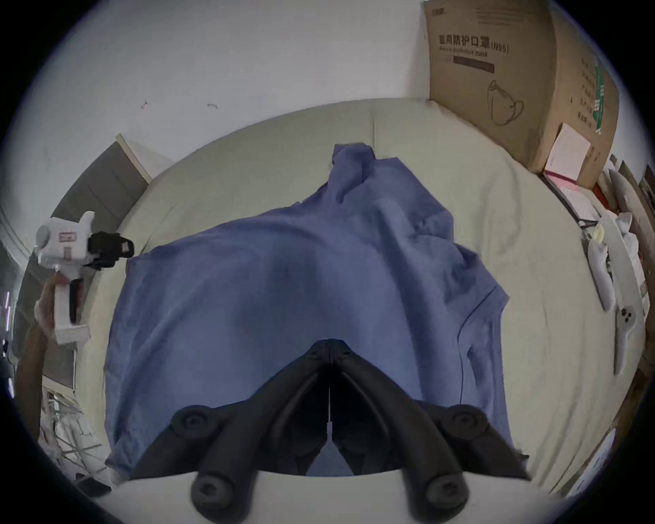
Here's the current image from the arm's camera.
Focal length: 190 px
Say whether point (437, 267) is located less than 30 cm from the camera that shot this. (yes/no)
yes
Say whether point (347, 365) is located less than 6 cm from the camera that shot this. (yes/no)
no
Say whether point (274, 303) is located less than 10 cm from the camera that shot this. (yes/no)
no
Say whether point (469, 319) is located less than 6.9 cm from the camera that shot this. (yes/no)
no
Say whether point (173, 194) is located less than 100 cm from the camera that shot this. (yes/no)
yes
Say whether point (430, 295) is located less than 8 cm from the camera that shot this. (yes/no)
no
